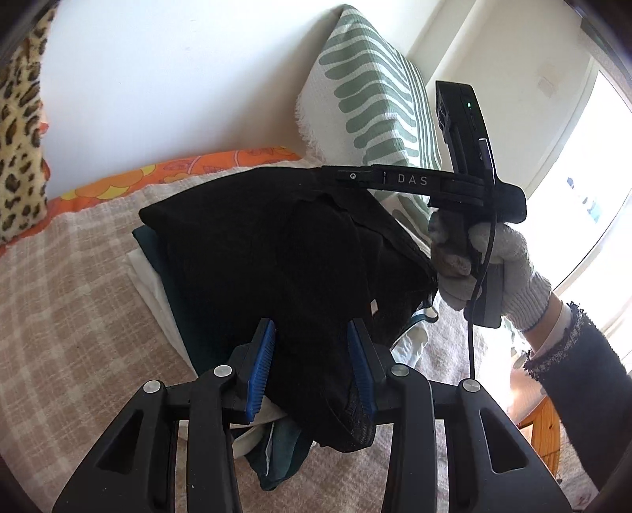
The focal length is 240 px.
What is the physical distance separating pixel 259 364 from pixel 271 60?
570 millimetres

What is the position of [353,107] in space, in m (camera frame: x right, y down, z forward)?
(0.096, -0.353, 0.474)

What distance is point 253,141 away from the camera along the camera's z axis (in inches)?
21.45

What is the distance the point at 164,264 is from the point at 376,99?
523 millimetres

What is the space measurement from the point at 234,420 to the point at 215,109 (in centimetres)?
52.5

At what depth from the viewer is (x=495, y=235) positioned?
0.16 metres

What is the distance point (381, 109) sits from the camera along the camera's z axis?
17.34 inches

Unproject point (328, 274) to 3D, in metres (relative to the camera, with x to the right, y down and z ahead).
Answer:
(0.010, 0.008, 0.150)

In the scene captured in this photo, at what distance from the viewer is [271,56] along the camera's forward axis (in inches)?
14.98

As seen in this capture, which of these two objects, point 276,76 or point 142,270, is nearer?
point 142,270

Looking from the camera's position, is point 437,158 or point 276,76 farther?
point 437,158

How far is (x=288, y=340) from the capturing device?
4.81 inches

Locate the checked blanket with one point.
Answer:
(67,316)

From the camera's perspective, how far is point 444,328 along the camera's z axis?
29.0 cm

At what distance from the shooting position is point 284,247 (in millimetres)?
153

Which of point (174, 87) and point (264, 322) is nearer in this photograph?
point (264, 322)

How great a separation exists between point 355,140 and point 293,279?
476 millimetres

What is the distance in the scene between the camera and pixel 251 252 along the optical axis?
5.80 inches
